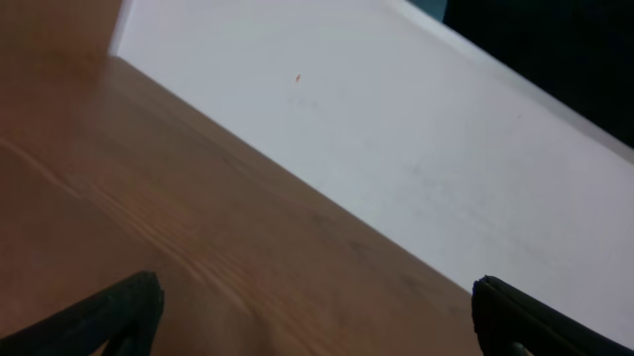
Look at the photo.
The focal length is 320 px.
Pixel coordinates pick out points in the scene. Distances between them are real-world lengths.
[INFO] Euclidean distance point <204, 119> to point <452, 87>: 47.7 centimeters
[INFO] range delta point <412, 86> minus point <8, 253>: 30.0 centimeters
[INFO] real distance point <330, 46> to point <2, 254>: 51.5 centimeters
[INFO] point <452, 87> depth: 54.8 centimeters
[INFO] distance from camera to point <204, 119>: 65.9 centimeters
